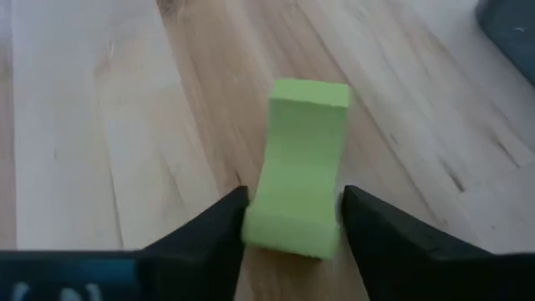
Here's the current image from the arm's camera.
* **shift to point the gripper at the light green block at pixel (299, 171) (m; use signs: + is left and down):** [0.000, -0.013]
